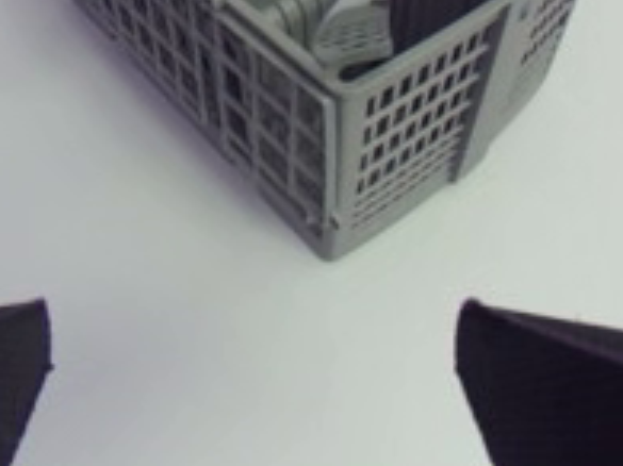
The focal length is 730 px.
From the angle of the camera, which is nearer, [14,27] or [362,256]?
[362,256]

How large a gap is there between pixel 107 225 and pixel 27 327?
0.210 metres

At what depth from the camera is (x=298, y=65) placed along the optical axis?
20.3cm

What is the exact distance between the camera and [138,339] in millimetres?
278

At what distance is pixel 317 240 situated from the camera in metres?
0.282

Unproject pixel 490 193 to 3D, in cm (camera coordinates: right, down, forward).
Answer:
(7.7, -1.6, 30.8)

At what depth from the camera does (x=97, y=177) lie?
0.312 m

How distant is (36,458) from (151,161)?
13.8 cm

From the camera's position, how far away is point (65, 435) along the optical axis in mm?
260

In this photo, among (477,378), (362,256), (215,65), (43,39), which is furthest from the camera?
(43,39)

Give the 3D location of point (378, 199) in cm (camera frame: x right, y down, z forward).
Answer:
(2.5, -1.2, 26.6)

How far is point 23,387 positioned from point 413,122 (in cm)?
17.0

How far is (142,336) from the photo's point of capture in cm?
27.9

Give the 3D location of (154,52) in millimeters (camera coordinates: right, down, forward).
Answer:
(-63, -72, 282)

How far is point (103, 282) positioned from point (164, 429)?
0.219 ft

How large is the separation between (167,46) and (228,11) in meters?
0.059

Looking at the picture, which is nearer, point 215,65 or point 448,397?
point 215,65

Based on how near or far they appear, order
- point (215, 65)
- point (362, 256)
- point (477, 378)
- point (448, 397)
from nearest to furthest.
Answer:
point (477, 378) < point (215, 65) < point (448, 397) < point (362, 256)

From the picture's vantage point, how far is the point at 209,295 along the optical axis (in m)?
0.287

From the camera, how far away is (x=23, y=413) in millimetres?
96

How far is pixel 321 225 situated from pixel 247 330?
0.051 metres

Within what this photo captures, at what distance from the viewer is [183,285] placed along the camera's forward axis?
0.289 metres

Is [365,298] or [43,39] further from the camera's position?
[43,39]
